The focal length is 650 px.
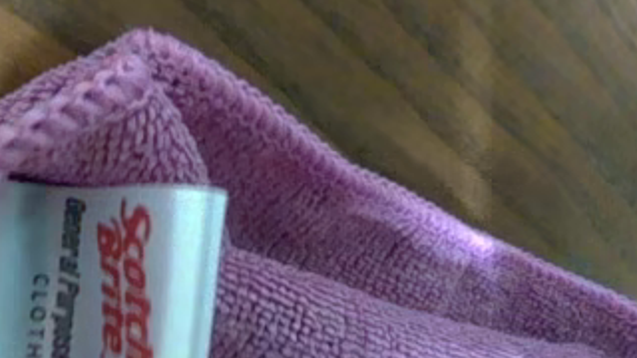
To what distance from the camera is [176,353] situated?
0.073m

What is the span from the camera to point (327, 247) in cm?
11.4

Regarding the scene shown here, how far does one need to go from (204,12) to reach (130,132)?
0.085 ft

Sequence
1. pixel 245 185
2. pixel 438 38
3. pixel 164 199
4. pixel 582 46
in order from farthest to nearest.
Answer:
pixel 582 46 > pixel 438 38 > pixel 245 185 > pixel 164 199

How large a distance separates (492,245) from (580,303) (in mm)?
27

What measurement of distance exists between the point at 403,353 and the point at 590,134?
0.073m

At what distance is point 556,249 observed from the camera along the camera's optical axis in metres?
0.159

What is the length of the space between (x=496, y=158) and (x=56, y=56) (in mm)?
91

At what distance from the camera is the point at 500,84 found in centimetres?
13.8

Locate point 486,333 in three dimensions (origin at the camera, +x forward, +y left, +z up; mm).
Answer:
(134, -33, -31)

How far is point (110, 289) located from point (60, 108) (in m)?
0.023

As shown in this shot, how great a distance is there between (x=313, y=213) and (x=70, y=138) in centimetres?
4.5

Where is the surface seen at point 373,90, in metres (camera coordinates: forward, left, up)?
(0.120, -0.009, 0.016)

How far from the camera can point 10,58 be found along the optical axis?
85mm

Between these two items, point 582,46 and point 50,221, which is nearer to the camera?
point 50,221

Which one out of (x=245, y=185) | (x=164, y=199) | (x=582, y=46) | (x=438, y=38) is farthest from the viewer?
(x=582, y=46)

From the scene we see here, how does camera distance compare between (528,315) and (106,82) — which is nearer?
(106,82)

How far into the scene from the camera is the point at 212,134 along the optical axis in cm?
9.5

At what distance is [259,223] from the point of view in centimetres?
10.6

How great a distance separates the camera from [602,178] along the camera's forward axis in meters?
0.162

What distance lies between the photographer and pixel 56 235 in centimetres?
8.0

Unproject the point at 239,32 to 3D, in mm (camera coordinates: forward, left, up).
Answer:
(103, 13, 23)

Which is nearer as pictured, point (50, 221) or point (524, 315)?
point (50, 221)
